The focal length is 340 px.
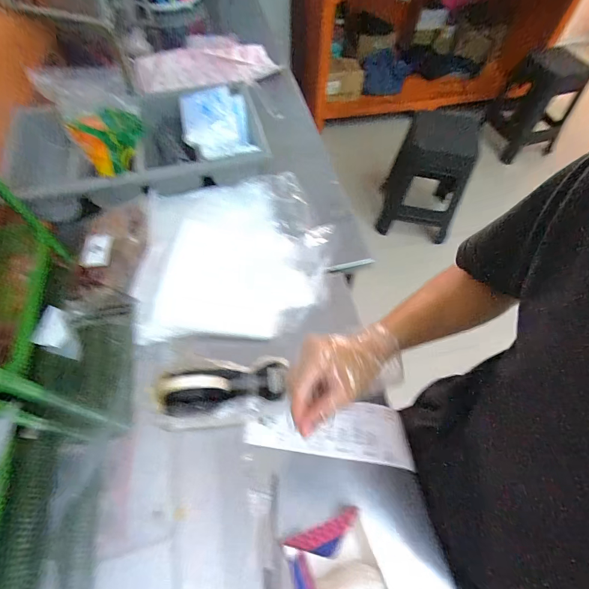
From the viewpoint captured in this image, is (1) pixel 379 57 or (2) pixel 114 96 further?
(1) pixel 379 57

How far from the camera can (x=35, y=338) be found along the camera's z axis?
53.4 cm

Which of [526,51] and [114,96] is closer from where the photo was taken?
[114,96]

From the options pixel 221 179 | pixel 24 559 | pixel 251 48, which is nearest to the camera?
pixel 24 559

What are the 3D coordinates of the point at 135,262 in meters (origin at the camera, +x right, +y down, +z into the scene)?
(-0.266, -0.053, 0.572)

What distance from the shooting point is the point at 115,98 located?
2.487ft

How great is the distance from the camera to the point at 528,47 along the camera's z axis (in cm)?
188.2

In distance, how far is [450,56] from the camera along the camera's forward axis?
2059mm

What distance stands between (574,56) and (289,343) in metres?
2.562

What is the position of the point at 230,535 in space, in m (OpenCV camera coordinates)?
(-0.214, 0.812, 1.136)

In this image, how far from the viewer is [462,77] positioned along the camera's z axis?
215.4 centimetres

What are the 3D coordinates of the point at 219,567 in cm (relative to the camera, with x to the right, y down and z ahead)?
(-24.1, 87.9, 109.0)

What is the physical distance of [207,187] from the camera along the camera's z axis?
66.9 centimetres

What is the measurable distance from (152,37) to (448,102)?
1.866 meters

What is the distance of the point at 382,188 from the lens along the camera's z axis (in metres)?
1.854

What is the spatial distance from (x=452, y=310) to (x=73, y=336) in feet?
1.893

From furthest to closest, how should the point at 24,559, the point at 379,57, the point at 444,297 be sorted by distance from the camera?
the point at 379,57, the point at 24,559, the point at 444,297

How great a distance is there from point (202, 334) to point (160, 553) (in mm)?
902

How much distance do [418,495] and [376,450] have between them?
76 mm

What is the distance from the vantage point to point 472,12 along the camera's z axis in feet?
5.108

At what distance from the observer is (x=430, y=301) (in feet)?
1.318

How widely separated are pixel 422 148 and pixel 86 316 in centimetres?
169.1
